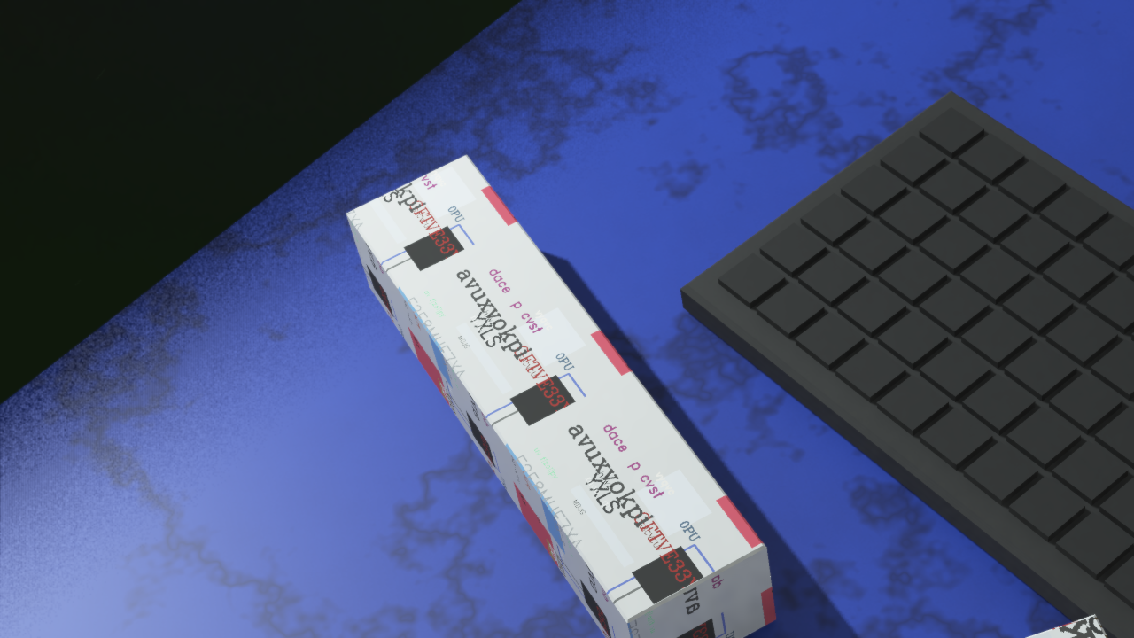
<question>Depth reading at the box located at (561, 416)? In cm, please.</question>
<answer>69.6</answer>
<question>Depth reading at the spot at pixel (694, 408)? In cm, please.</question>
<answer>74.2</answer>
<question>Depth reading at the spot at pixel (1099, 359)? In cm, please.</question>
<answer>71.3</answer>
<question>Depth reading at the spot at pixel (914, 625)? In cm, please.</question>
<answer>67.6</answer>
